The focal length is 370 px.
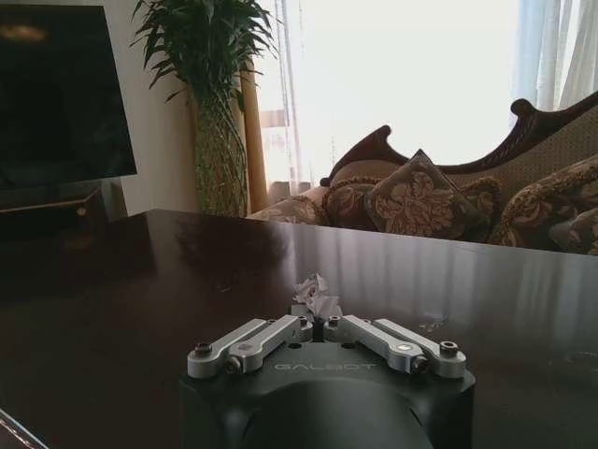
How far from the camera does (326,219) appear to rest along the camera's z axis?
64.66 inches

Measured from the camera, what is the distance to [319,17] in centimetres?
230.4

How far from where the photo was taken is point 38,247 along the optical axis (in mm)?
589

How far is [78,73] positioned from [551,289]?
237.4 centimetres

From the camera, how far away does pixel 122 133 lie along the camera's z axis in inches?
85.64

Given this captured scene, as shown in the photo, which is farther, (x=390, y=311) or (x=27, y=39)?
(x=27, y=39)

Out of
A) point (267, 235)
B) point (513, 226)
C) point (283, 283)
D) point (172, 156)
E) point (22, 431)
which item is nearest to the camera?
point (22, 431)

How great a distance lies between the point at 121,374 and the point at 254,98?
258.8 centimetres

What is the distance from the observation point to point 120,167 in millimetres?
2218

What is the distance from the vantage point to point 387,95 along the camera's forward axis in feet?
7.337

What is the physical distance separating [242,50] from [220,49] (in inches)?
5.68

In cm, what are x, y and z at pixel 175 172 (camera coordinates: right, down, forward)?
(-93.4, -42.3, 283.7)

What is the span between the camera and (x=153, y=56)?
101.21 inches

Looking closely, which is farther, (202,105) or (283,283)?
(202,105)

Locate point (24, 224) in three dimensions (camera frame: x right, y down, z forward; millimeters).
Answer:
(-1500, -15, 2002)

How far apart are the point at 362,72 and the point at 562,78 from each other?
1.049 m

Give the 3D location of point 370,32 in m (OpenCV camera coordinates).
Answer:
(0.452, -1.169, 2.178)

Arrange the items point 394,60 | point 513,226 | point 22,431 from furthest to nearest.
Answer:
point 394,60
point 513,226
point 22,431

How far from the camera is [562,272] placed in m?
0.383

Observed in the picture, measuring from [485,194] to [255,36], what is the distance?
4.838 feet

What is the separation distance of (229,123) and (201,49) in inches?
15.62

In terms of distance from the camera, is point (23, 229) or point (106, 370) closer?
point (106, 370)

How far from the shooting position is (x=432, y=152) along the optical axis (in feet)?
7.173
